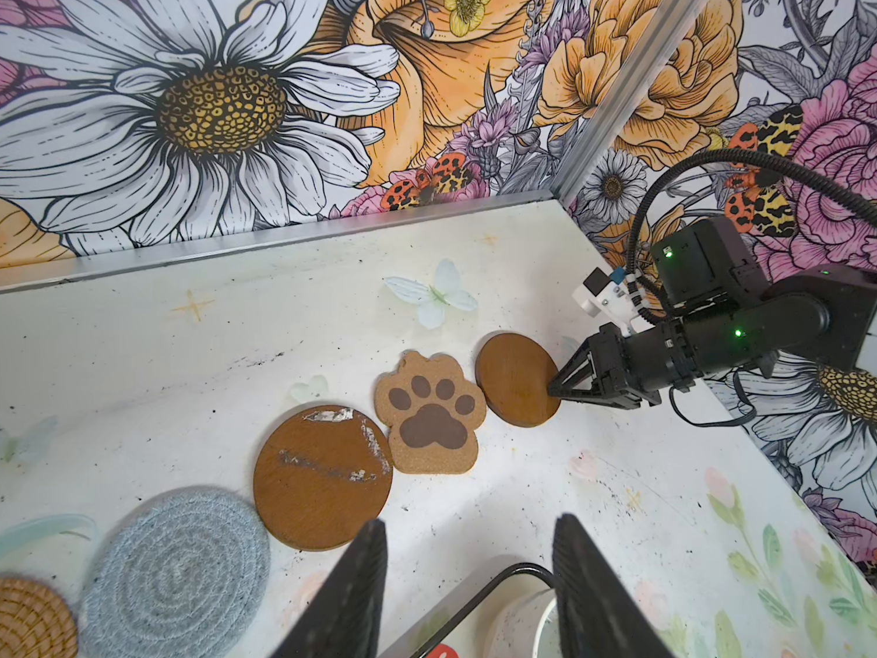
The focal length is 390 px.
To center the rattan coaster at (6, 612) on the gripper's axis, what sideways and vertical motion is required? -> left: 272mm, down: 162mm
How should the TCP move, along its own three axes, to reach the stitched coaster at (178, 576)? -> left: 197mm, down: 178mm, forward: 105mm
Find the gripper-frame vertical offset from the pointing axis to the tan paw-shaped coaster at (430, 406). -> down: 169mm
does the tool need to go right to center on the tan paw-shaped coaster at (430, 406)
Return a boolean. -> false
